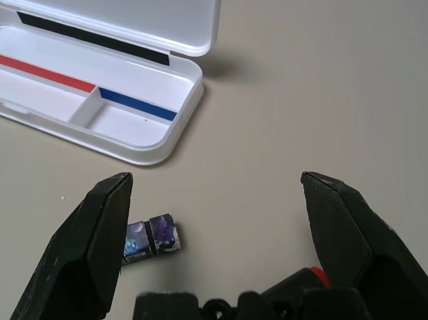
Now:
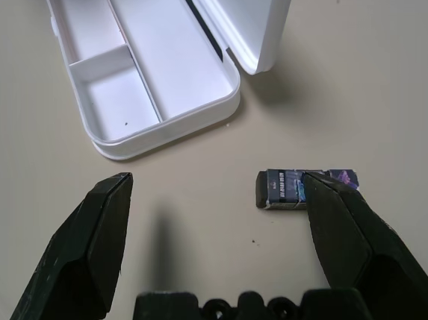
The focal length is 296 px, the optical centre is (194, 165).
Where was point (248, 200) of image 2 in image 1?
hidden
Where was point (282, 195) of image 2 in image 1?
hidden
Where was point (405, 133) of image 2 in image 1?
[211, 170]
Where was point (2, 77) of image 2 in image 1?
out of view
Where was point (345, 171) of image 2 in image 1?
[162, 216]
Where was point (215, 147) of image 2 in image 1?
[46, 223]
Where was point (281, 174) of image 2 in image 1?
hidden
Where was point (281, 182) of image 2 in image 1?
hidden
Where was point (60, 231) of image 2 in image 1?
on the gripper
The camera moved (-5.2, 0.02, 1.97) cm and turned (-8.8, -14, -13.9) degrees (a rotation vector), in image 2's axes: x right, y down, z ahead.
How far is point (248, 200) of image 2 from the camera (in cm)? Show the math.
Same point in image 1: hidden, so can't triangulate
Estimated depth: about 14.1 cm
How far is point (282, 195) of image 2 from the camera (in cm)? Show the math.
Same point in image 1: hidden, so can't triangulate
Estimated depth: about 13.1 cm
